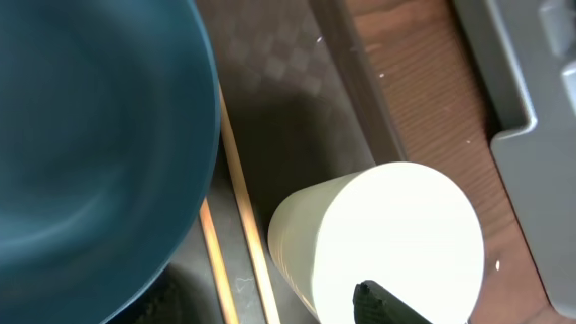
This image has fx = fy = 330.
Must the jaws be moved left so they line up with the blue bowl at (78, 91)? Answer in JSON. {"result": true}
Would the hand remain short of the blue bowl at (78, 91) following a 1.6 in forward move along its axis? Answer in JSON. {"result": true}
